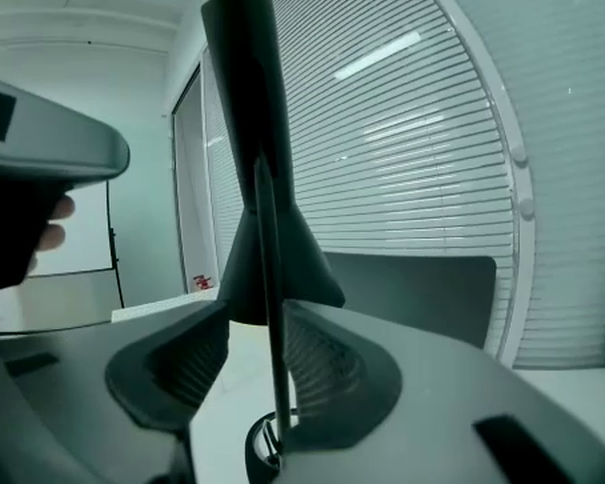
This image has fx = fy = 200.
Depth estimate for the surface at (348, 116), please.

19.3 inches.

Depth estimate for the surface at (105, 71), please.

39.2 inches.

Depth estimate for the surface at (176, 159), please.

63.5 inches.

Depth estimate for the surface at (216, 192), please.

39.6 inches.

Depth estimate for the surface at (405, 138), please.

16.5 inches.

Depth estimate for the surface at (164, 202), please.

63.2 inches.

